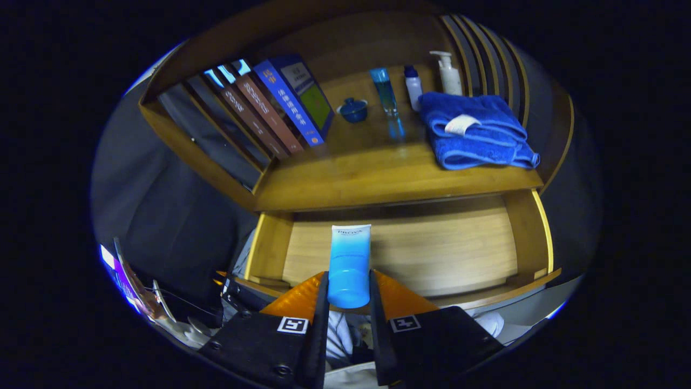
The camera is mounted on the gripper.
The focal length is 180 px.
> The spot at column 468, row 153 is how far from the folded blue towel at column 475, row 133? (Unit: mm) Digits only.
37
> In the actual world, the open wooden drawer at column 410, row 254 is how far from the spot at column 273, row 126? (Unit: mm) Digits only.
409
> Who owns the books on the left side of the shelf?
The photograph does not show who owns the books, so this cannot be determined.
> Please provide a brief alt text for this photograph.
A gripper holds a tube in front of a wooden shelf unit with books, bottles and a cloth on it.
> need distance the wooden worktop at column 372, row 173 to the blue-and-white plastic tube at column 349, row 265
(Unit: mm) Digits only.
187
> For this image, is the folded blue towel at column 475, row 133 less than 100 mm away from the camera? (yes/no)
no
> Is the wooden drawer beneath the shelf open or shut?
The wooden drawer is open.
